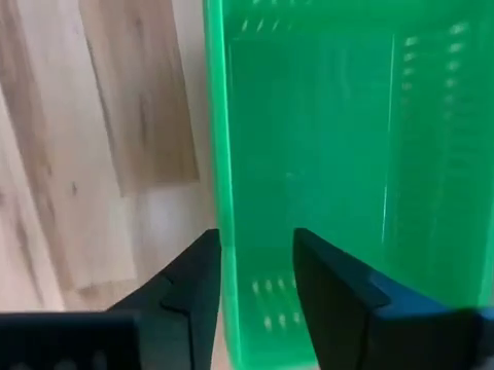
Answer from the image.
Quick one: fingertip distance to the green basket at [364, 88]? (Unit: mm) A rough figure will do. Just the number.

116

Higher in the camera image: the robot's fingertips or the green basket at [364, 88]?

the green basket at [364, 88]

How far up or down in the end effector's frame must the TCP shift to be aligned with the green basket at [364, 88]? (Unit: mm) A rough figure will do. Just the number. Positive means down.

-42

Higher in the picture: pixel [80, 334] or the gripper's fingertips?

the gripper's fingertips

